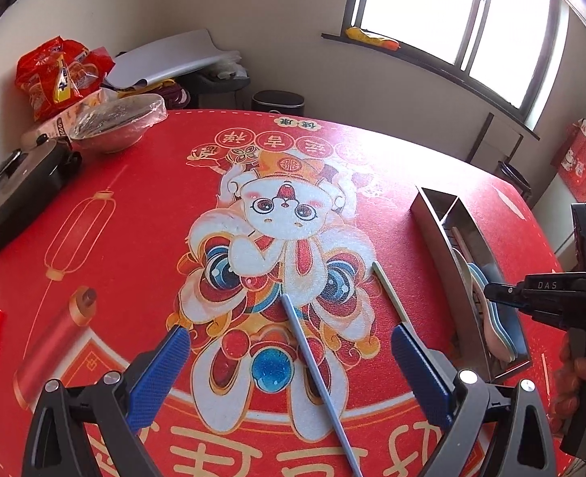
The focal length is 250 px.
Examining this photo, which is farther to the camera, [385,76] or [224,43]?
[385,76]

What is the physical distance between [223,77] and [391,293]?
97.1cm

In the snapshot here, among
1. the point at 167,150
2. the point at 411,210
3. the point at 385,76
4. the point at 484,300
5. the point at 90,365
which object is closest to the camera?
the point at 90,365

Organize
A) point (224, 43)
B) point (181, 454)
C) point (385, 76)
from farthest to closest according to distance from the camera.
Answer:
point (385, 76) → point (224, 43) → point (181, 454)

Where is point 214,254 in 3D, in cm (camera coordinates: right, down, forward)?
(-8.2, 1.6, 25.3)

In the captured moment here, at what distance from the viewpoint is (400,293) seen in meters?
0.252

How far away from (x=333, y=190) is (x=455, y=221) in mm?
210

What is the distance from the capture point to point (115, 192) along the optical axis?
0.296 metres

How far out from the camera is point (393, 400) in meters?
0.175

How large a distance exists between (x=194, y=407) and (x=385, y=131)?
1.397m

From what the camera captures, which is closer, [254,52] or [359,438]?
[359,438]

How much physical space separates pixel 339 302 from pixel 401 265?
0.099m

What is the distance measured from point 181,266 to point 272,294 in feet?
0.323

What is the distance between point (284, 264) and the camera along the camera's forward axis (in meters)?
0.256

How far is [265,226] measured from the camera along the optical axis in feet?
0.946

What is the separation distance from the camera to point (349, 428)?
0.514 feet

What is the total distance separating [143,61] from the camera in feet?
1.939

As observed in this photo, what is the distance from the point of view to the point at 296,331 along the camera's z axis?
0.671ft

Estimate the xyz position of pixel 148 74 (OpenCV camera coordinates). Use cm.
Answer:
(-45.6, -53.6, 57.4)

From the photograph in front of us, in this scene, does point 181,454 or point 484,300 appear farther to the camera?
point 484,300

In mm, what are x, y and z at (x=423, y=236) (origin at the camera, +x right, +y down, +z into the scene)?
(183, -6, 318)

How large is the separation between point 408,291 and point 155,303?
0.871ft

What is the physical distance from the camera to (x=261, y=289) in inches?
9.19
